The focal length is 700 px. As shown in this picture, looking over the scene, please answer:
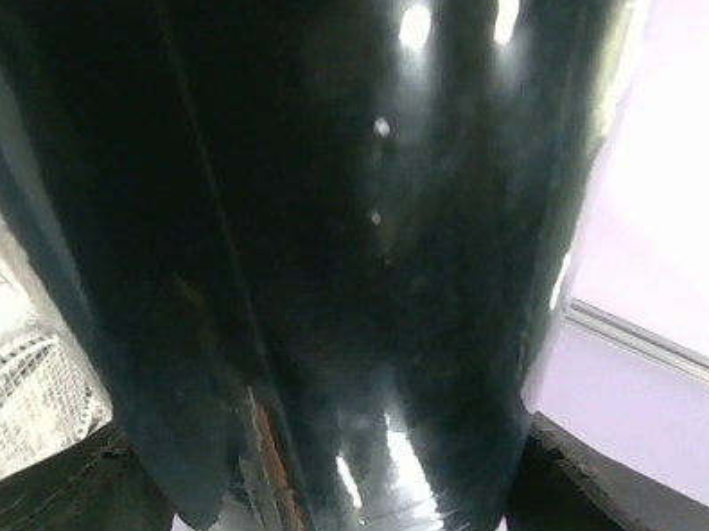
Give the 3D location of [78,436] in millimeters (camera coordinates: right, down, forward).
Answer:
(-296, 183, 730)

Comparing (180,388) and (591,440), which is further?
(591,440)

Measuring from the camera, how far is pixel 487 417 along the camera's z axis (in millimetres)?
89

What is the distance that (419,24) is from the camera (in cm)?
5.0

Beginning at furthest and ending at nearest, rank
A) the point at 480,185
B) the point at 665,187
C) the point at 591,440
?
1. the point at 591,440
2. the point at 665,187
3. the point at 480,185

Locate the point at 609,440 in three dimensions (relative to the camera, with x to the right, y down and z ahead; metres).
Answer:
(0.368, 0.254, 0.997)

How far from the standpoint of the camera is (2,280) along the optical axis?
0.494 metres

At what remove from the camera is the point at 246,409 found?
0.245ft

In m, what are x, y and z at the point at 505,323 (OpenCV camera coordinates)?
(0.016, 0.006, 0.076)

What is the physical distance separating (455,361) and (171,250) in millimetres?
33

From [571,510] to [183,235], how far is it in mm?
68

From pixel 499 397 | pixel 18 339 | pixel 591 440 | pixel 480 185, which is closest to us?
pixel 480 185

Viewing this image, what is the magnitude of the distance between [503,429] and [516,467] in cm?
2.2

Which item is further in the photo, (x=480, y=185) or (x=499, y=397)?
(x=499, y=397)

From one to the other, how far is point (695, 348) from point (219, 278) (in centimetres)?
114.0

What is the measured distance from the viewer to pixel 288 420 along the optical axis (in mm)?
76

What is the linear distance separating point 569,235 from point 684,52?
28.85 inches

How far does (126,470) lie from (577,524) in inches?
2.61

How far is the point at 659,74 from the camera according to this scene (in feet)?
2.418

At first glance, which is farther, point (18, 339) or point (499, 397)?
point (18, 339)

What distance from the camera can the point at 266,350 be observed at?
0.068 meters

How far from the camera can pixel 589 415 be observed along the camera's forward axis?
3.325 feet

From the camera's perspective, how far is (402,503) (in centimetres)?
9.2
